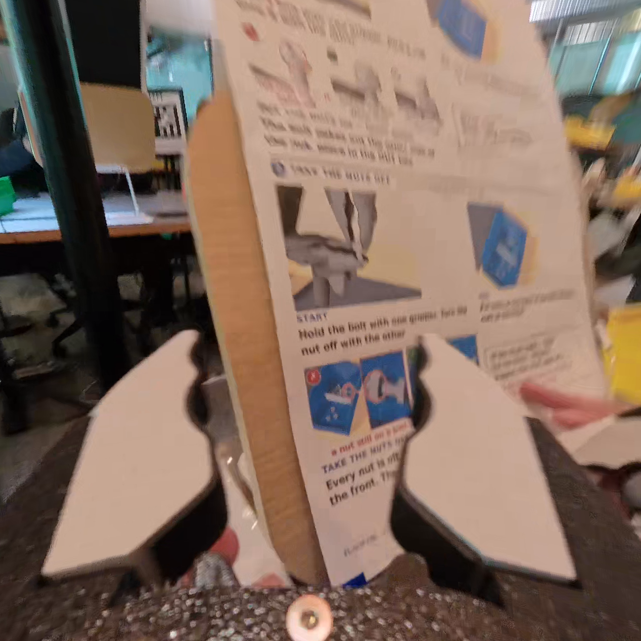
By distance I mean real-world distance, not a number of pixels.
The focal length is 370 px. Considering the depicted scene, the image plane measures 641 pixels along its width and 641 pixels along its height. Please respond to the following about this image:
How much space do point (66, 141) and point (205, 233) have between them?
0.365 m

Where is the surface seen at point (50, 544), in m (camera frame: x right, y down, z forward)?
(-0.044, 0.037, 0.056)

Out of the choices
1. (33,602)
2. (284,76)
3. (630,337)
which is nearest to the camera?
(33,602)

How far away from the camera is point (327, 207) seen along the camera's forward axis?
0.179 metres

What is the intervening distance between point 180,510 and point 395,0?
27.9 centimetres

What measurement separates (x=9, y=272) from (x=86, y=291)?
91.3 cm

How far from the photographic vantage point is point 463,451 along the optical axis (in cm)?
7.7

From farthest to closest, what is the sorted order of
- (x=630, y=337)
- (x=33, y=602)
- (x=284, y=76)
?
(x=630, y=337) > (x=284, y=76) > (x=33, y=602)

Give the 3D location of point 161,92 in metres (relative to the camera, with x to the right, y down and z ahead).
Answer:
(-0.814, -1.141, 2.051)

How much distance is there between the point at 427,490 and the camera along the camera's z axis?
0.223 feet

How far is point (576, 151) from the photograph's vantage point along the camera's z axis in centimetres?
297.6

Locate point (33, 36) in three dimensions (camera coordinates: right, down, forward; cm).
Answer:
(-26.2, -25.4, 36.9)

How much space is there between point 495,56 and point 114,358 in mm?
512

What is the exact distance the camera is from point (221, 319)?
0.150 meters

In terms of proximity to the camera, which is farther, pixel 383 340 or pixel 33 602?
pixel 383 340

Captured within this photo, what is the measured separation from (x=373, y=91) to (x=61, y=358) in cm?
207.3

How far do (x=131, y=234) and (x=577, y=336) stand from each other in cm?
135.7

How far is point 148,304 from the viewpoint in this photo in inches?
68.39

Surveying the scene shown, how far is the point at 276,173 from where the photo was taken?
16.6cm

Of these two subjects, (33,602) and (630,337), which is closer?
(33,602)

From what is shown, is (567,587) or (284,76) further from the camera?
(284,76)

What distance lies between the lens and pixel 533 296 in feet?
0.877

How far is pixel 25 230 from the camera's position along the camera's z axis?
1080 millimetres
